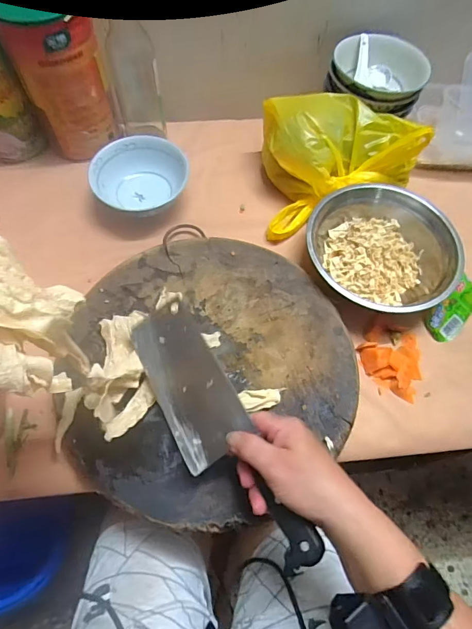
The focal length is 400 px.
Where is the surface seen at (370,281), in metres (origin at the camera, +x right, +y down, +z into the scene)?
(0.190, -0.047, 0.566)

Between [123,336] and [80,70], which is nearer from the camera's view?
[123,336]

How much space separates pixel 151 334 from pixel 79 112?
0.392 m

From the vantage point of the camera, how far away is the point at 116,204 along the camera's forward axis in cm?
62.6

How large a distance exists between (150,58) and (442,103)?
48.4 centimetres

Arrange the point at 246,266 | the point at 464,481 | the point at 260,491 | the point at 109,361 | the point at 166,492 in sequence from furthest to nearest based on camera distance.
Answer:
the point at 464,481, the point at 246,266, the point at 109,361, the point at 166,492, the point at 260,491

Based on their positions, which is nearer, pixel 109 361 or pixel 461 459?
pixel 109 361

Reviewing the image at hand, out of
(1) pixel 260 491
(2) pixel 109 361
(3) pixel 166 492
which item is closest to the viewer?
(1) pixel 260 491

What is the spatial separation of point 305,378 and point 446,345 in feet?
0.717

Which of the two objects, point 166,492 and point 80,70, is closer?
point 166,492

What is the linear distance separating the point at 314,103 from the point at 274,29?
0.201m

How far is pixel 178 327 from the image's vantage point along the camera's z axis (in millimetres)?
446

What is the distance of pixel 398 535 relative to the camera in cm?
32.3

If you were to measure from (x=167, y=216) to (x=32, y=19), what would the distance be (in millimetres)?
294

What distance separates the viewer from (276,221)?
2.009ft

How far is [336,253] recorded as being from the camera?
591 mm

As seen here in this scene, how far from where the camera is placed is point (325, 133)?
0.577m

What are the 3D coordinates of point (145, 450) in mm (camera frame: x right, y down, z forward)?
(-100, 150, 442)

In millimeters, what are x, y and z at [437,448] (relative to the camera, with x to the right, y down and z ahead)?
(252, 167, 500)

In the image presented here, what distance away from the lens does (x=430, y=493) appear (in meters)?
1.170

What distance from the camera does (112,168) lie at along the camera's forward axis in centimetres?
62.2

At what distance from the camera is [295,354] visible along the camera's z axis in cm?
49.8

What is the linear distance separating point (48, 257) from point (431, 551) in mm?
1225
